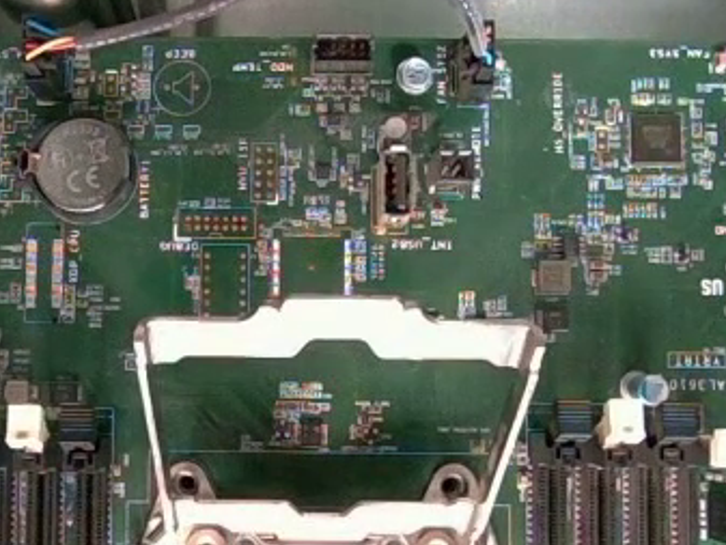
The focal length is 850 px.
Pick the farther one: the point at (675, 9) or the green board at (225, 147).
the point at (675, 9)

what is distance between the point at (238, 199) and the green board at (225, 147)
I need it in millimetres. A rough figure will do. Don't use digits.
twelve millimetres

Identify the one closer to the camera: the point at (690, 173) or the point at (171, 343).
the point at (171, 343)

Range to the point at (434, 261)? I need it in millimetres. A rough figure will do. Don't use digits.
one hundred eighty-five millimetres

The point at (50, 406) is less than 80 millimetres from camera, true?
nope

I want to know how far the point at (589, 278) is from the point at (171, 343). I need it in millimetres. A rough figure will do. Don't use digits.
ninety-nine millimetres

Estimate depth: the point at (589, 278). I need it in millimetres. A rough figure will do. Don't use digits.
one hundred eighty-eight millimetres

